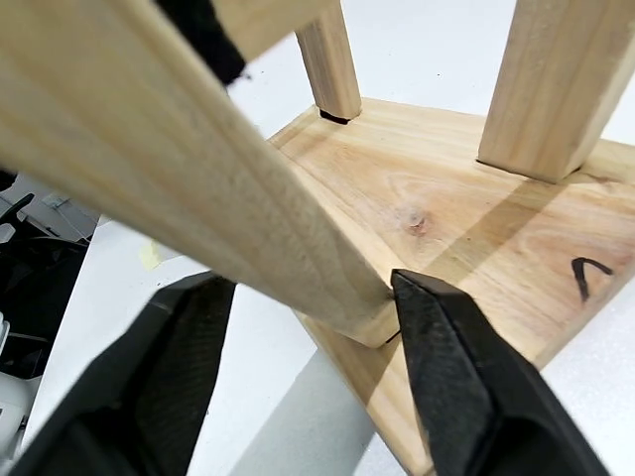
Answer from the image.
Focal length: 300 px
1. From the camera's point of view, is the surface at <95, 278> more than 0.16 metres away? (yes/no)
Yes.
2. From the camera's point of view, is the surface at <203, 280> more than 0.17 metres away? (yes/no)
No.
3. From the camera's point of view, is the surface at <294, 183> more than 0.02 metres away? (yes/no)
Yes.
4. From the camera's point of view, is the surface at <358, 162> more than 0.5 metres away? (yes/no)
No.
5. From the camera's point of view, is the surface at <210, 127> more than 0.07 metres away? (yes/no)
No.
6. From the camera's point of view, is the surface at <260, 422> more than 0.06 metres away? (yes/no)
Yes.
